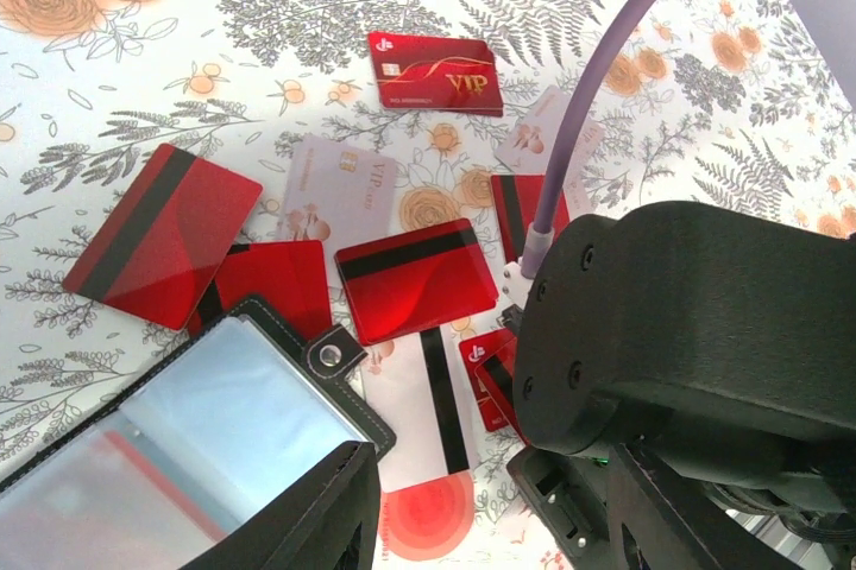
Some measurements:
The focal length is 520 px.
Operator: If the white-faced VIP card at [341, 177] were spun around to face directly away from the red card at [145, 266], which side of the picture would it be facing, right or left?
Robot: right
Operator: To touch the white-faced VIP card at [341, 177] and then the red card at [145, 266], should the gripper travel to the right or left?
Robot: left
